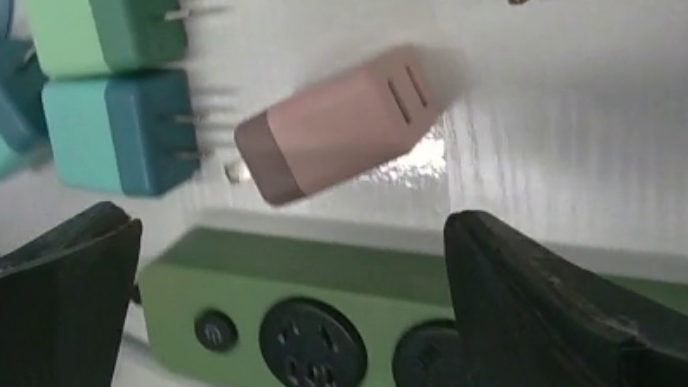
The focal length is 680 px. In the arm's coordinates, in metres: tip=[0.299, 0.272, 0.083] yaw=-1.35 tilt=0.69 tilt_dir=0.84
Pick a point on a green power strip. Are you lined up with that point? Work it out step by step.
Green power strip: pixel (330, 327)
Spot straight below the gripper: (345, 173)
Gap right in the image ≈ -0.007 m
Gap up in the image ≈ -0.054 m
Image right, in the arm's axes = (cos(yaw), sin(yaw)) = (cos(-1.35), sin(-1.35)) = (0.219, -0.976)
Image up, in the arm's axes = (-sin(yaw), cos(yaw)) = (0.976, 0.219)
Move = gap right * image right + gap up * image up = -0.007 * (0.219, -0.976) + (-0.054) * (0.976, 0.219) = (-0.054, -0.005) m
New position = tip + move = (0.299, 0.272) + (-0.054, -0.005) = (0.245, 0.267) m
Distance to move = sqrt((-0.054)^2 + (-0.005)^2) = 0.054 m
Lined up (within 0.02 m)? 0.054 >= 0.02, so no
